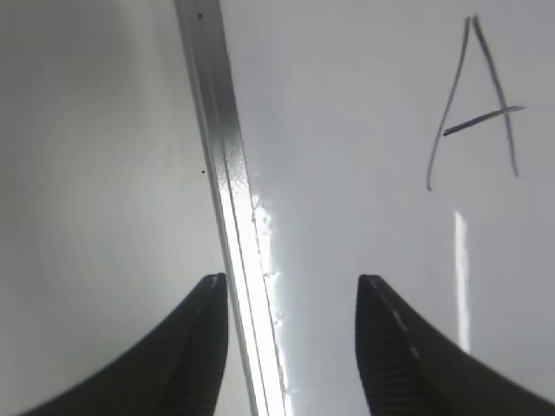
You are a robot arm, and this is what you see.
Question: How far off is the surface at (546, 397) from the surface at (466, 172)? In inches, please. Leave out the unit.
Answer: 7.8

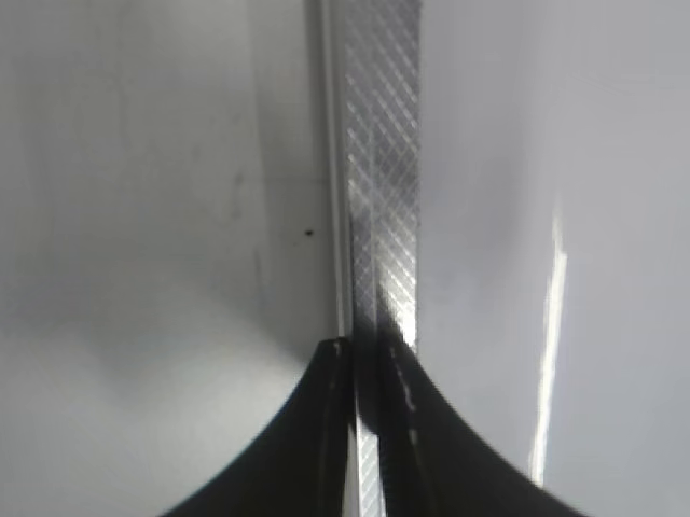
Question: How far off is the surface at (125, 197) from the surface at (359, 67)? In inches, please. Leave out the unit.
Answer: 2.1

